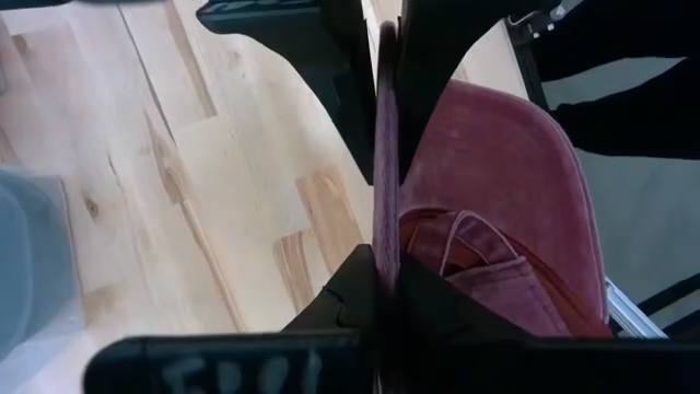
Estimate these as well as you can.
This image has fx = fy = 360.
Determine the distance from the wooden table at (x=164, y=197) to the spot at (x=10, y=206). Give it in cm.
10.5

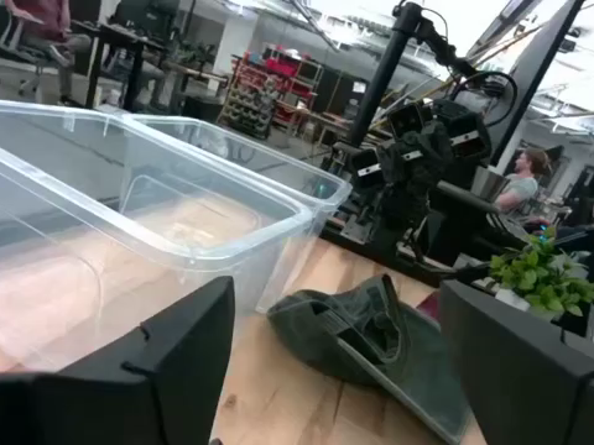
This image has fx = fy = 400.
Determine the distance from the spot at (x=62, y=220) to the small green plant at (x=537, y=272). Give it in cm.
68.1

